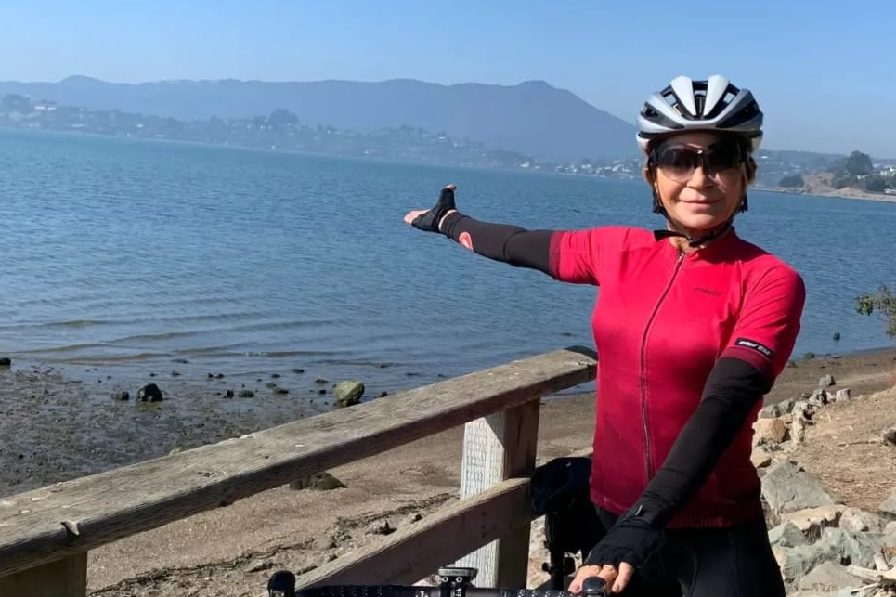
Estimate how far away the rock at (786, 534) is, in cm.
682.8
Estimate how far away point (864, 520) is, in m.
7.078
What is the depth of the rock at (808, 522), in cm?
710.5
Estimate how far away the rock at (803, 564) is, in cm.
653.9
